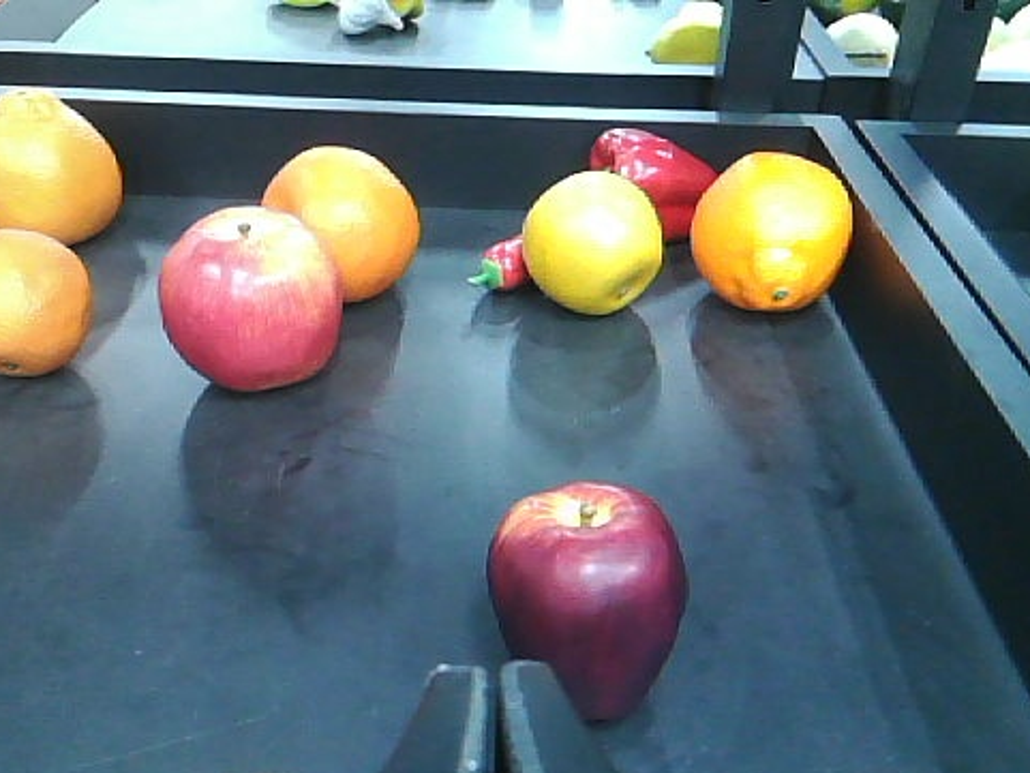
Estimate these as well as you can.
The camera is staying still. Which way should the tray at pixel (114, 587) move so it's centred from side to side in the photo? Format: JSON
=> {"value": "right"}
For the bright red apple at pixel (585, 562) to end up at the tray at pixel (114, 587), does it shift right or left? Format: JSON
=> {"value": "left"}
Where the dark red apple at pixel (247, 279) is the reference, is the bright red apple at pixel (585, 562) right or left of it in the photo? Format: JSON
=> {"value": "right"}
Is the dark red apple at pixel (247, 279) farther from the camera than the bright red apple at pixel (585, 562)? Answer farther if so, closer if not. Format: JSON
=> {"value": "farther"}
